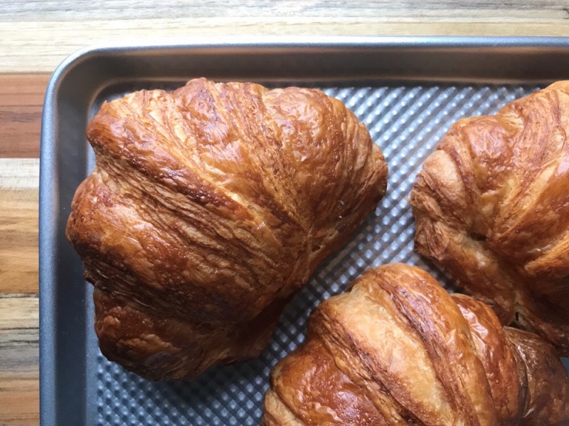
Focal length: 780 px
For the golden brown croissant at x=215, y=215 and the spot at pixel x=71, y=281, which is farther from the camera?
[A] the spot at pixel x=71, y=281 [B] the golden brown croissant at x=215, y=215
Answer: A
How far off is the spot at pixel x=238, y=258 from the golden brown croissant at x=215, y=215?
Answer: 21 mm
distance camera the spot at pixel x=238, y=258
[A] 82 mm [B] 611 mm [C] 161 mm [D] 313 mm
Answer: D
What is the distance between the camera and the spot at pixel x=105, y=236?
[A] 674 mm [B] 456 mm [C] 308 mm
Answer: C
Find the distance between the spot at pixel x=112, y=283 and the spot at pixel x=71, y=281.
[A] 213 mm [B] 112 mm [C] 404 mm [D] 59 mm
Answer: D
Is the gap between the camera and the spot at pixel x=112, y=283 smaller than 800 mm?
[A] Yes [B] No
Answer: A
